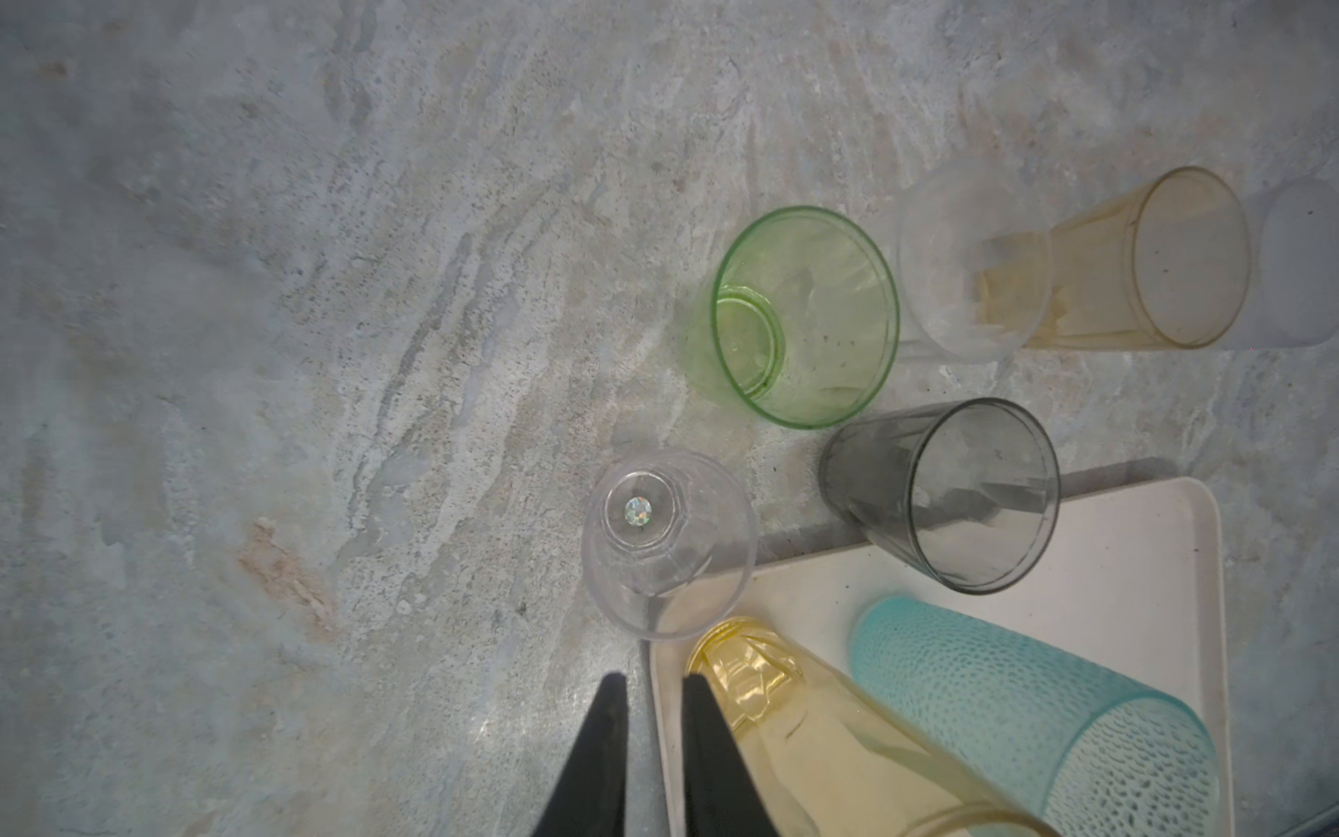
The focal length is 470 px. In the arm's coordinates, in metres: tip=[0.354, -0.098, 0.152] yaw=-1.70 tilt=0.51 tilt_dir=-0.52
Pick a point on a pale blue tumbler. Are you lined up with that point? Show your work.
Pale blue tumbler: pixel (1095, 748)
Spot straight below the gripper: (603, 537)
Error right in the image ≈ 0.143 m
Error up in the image ≈ -0.045 m
Image right, in the arm's axes = (cos(yaw), sin(yaw)) = (cos(-1.70), sin(-1.70)) = (-0.129, -0.992)
Image up, in the arm's axes = (-sin(yaw), cos(yaw)) = (0.992, -0.129)
Move = error right × image right + error up × image up = 0.143 × (-0.129, -0.992) + (-0.045) × (0.992, -0.129) = (-0.063, -0.136) m
Target = tip + move = (0.354, -0.098) + (-0.063, -0.136) = (0.291, -0.234) m
Distance to move = √((-0.063)² + (-0.136)²) = 0.150 m
Lined up (within 0.02 m)? 0.150 ≥ 0.02, so no
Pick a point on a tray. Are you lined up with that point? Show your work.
Tray: pixel (1118, 597)
Spot straight below the gripper: (603, 537)
Error right in the image ≈ 0.326 m
Error up in the image ≈ -0.053 m
Image right, in the arm's axes = (cos(yaw), sin(yaw)) = (cos(-1.70), sin(-1.70)) = (-0.129, -0.992)
Image up, in the arm's axes = (-sin(yaw), cos(yaw)) = (0.992, -0.129)
Move = error right × image right + error up × image up = 0.326 × (-0.129, -0.992) + (-0.053) × (0.992, -0.129) = (-0.095, -0.317) m
Target = tip + move = (0.354, -0.098) + (-0.095, -0.317) = (0.259, -0.415) m
Distance to move = √((-0.095)² + (-0.317)²) = 0.331 m
Lined up (within 0.02 m)? 0.331 ≥ 0.02, so no
